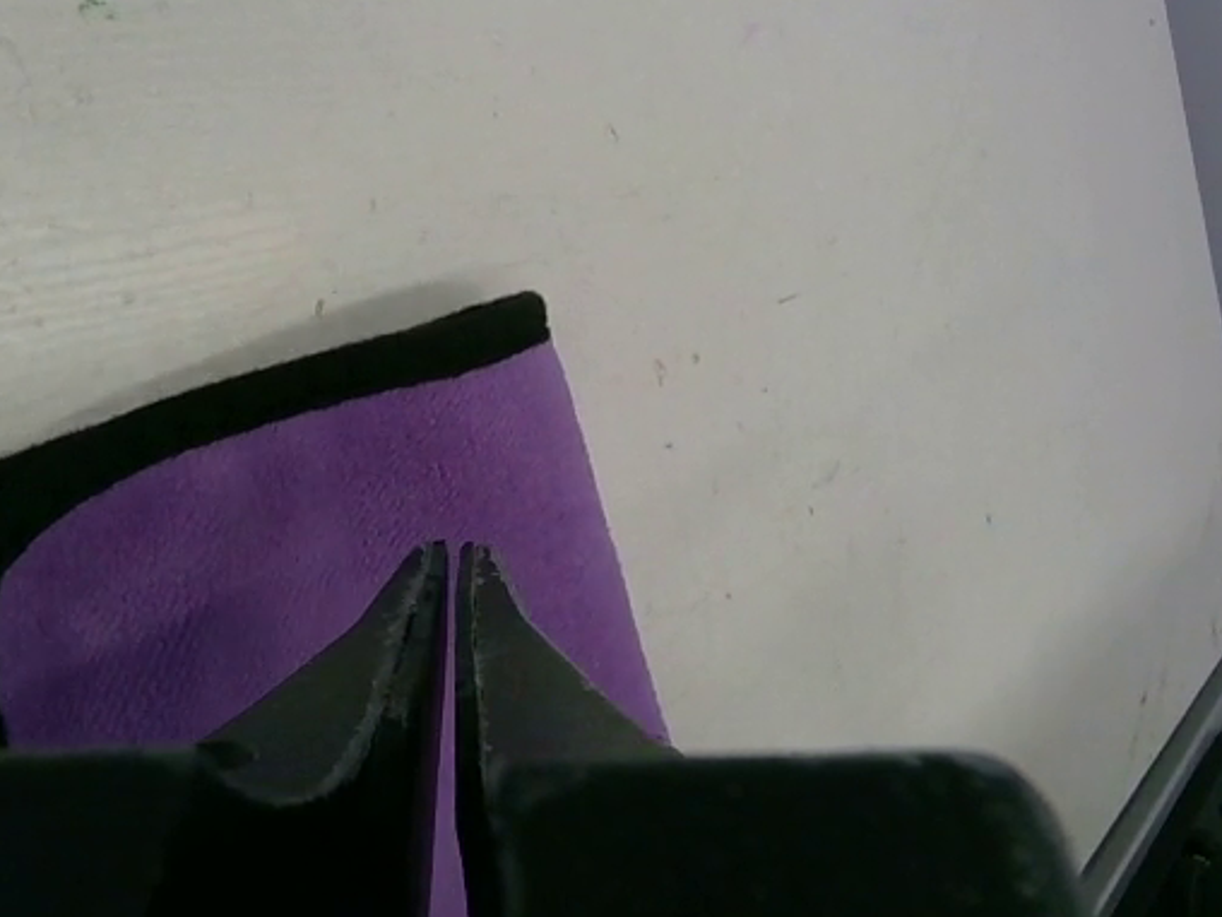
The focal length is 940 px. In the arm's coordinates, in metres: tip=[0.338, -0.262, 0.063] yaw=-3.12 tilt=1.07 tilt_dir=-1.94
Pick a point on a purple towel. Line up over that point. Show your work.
Purple towel: at (277, 537)
Spot straight below the gripper: (335, 542)
Offset right in the image ≈ -0.011 m
Offset up in the image ≈ 0.001 m
Image right, in the arm's axes = (cos(yaw), sin(yaw)) = (cos(-3.12), sin(-3.12)) = (-1.000, -0.022)
Image up, in the arm's axes = (-sin(yaw), cos(yaw)) = (0.022, -1.000)
Move = offset right × image right + offset up × image up = -0.011 × (-1.000, -0.022) + 0.001 × (0.022, -1.000) = (0.011, -0.001) m
Target = tip + move = (0.338, -0.262) + (0.011, -0.001) = (0.349, -0.263) m
Length of the move = √(0.011² + (-0.001)²) = 0.011 m
Lined up to begin with (within 0.02 m)? 0.011 < 0.02, so yes
